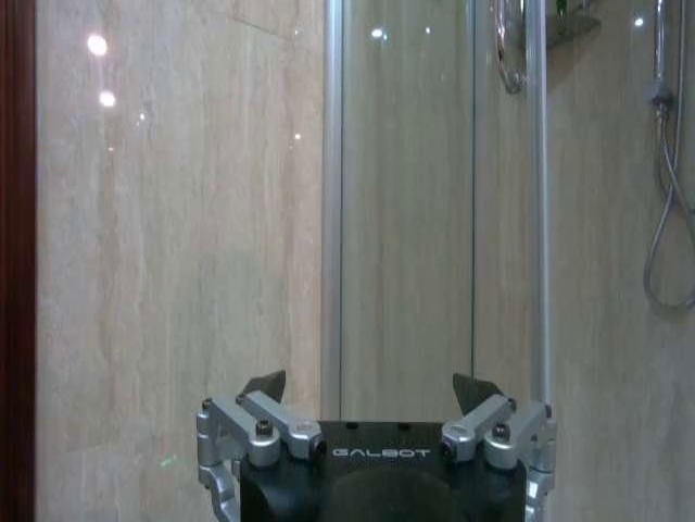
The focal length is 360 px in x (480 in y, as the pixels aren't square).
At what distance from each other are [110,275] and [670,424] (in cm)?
135.4

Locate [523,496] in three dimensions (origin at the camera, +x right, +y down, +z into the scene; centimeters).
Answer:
(5.7, 5.7, 11.7)

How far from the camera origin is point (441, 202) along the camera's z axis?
0.574m

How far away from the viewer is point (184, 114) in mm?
661

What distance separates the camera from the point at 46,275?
560 millimetres

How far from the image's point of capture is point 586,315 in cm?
112.7

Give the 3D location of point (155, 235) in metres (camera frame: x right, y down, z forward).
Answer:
(-0.354, -0.040, 0.640)

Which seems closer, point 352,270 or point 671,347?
point 352,270

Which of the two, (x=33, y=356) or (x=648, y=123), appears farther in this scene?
(x=648, y=123)

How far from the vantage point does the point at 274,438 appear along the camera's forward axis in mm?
130

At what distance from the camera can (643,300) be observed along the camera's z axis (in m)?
1.013

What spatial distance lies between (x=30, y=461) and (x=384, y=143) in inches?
27.57

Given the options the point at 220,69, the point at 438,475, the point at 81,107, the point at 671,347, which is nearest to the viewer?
the point at 438,475

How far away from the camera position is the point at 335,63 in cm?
80.5

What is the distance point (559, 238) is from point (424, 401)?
808 mm

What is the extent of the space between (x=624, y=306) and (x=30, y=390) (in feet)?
4.559

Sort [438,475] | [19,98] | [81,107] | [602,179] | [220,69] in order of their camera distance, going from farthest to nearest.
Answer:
1. [602,179]
2. [220,69]
3. [81,107]
4. [19,98]
5. [438,475]

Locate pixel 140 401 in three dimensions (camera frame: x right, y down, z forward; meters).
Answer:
(-0.377, 0.182, 0.630)

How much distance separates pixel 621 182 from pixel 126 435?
134.4 centimetres

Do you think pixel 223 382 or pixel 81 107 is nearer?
pixel 81 107

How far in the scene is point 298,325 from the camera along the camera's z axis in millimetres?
790

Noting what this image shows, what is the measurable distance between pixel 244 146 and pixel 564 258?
1.049 metres

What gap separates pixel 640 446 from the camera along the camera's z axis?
101.0 cm
